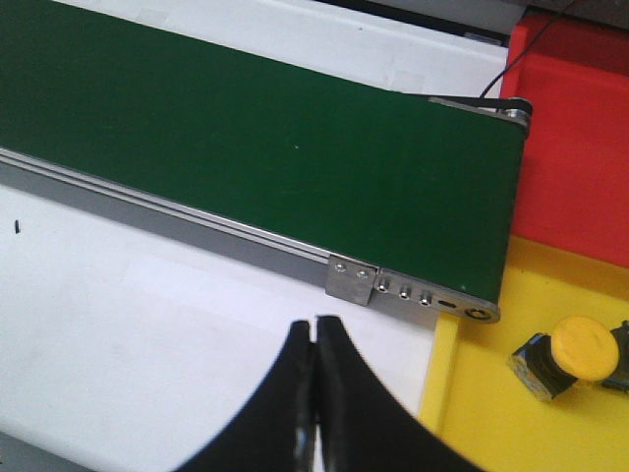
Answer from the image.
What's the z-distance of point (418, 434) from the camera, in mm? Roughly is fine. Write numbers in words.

sixty-eight millimetres

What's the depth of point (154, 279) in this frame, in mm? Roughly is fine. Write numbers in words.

three hundred eighty-five millimetres

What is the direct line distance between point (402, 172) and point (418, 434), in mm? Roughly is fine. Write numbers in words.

two hundred ninety-eight millimetres

